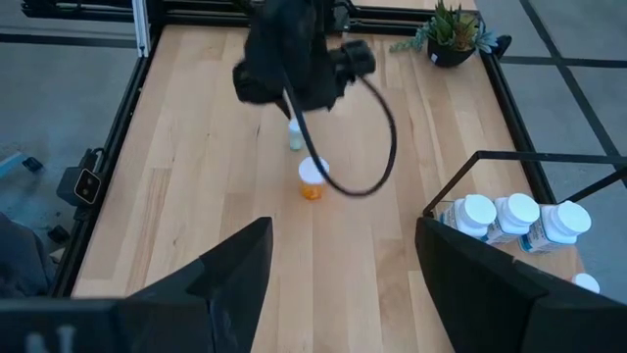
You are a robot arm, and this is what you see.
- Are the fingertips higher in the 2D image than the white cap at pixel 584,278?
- Yes.
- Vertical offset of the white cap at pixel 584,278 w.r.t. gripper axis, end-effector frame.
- In the tool frame, the up-or-down offset from the tool line to the white cap at pixel 584,278 is 19.1 centimetres down.
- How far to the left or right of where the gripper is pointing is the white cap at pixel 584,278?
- The side offset from the fingertips to the white cap at pixel 584,278 works out to 31.0 centimetres right.
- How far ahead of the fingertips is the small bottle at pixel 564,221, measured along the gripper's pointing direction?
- The fingertips would come level with the small bottle at pixel 564,221 after a forward move of 24.5 centimetres.
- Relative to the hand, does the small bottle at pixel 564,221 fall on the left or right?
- The small bottle at pixel 564,221 is positioned to the gripper's right.
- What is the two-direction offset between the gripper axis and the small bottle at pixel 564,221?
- Aligning the claw with the small bottle at pixel 564,221 in the end effector's frame takes 29.8 centimetres right and 13.3 centimetres down.
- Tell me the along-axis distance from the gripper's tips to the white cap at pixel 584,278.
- The approach-axis offset between the TCP and the white cap at pixel 584,278 is 20.9 centimetres.
